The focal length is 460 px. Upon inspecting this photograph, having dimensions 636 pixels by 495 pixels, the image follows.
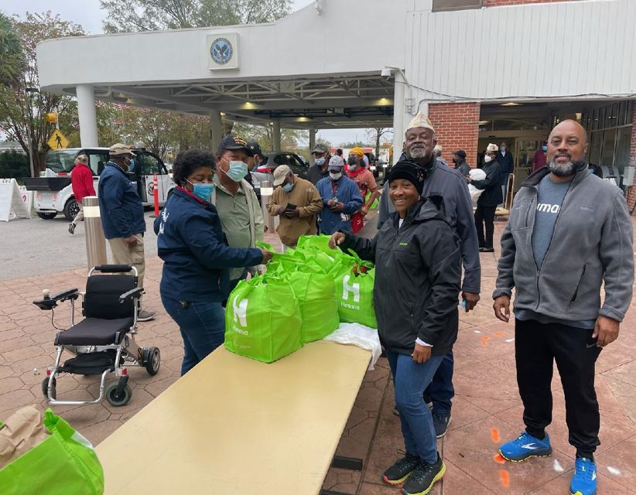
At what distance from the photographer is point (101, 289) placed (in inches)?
148

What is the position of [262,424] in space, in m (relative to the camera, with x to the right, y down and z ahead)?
(-0.24, 0.77, 2.01)

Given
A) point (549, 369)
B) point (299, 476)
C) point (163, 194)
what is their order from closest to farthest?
point (299, 476), point (549, 369), point (163, 194)

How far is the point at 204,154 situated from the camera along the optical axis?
3.03 meters

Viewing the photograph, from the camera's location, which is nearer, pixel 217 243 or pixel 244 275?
pixel 217 243

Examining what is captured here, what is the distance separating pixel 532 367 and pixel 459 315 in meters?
2.63

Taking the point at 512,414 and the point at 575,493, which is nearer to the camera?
the point at 575,493

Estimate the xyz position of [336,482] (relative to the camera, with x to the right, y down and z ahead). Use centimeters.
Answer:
(11, 131, 258)

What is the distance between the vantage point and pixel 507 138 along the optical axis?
1734 centimetres

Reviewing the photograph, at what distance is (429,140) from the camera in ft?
10.3

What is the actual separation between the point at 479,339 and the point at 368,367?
233cm

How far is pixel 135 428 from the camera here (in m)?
1.99

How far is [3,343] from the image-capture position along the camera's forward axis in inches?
181

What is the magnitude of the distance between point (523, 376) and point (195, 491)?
1972mm

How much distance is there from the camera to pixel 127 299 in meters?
3.71

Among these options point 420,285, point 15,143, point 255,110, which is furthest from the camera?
point 15,143

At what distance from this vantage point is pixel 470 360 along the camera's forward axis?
4109 mm

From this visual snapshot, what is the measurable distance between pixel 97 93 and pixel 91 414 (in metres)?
15.0

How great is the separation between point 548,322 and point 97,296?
329 cm

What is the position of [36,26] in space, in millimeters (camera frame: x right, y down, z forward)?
(-13658, -10727, 22422)

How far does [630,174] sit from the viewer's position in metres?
11.8

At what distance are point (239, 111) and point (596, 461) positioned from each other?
72.1 feet
